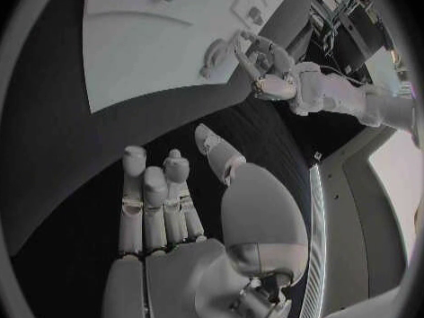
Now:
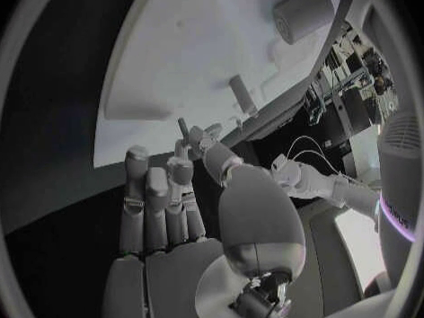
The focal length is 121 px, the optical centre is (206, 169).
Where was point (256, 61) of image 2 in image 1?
out of view
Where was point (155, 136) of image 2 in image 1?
[150, 54]
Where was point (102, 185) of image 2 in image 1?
[111, 151]
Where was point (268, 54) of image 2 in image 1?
out of view
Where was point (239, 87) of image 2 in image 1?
out of view
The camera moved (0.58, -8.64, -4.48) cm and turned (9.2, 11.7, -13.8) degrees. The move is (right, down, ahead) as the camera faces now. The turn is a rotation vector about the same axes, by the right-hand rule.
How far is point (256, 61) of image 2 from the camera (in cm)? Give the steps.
In image 1: out of view, so can't triangulate
Depth by eye ≈ 13.3 cm
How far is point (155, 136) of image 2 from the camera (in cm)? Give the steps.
In image 1: (150, 54)
Lens distortion: too large to triangulate
Depth by eye ≈ 18.3 cm
